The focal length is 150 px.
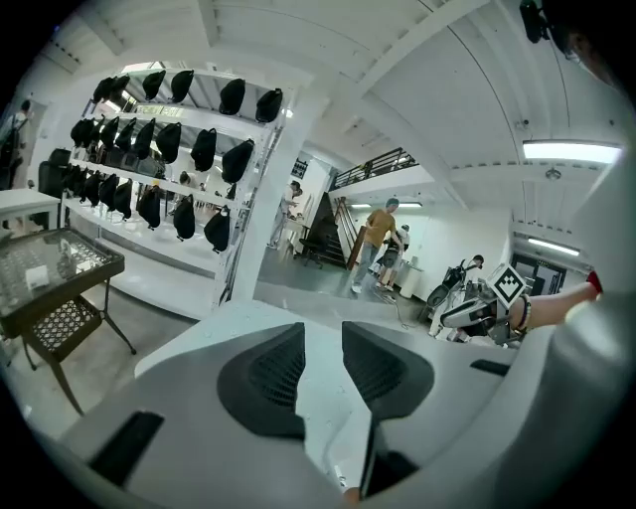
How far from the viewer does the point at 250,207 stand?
4.164ft

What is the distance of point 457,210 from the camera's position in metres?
2.751

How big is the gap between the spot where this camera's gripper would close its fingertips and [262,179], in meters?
1.402

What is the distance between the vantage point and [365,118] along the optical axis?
1.486 m

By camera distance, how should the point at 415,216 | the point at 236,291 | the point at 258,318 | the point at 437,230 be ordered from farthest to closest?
1. the point at 415,216
2. the point at 437,230
3. the point at 236,291
4. the point at 258,318

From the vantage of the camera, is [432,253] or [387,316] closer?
[387,316]

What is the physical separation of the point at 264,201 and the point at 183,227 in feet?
2.401

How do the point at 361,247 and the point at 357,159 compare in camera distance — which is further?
the point at 357,159

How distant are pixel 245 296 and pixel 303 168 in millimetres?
7680

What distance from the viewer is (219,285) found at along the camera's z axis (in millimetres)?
888

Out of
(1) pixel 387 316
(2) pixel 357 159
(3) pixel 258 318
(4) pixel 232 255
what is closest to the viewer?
(3) pixel 258 318

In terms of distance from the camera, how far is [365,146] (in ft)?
21.229

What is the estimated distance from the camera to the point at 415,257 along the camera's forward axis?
3591 millimetres

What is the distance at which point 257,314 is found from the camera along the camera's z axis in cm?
51.6

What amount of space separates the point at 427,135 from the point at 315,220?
280.8 cm

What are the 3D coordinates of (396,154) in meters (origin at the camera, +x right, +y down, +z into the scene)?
(2.208, -2.836, 3.621)

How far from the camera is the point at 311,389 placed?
0.297m

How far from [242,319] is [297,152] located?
4.768 feet

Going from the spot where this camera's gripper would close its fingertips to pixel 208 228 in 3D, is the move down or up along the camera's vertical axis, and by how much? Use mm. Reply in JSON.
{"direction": "up", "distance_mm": 188}

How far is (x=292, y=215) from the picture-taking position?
3.660 m

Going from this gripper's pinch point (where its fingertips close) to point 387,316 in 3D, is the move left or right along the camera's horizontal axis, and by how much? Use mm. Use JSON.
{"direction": "right", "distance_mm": 1194}

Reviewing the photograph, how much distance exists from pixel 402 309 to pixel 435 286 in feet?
3.804

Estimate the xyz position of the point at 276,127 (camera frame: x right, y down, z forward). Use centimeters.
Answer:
(-41.1, -119.6, 116.6)

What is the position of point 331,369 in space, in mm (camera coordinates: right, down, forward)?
(35, 348, 379)

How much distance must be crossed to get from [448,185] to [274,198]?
2.898 m

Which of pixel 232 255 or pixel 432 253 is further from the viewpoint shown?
pixel 432 253

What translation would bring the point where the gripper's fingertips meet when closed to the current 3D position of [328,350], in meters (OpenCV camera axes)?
(0.022, 0.281, 0.347)
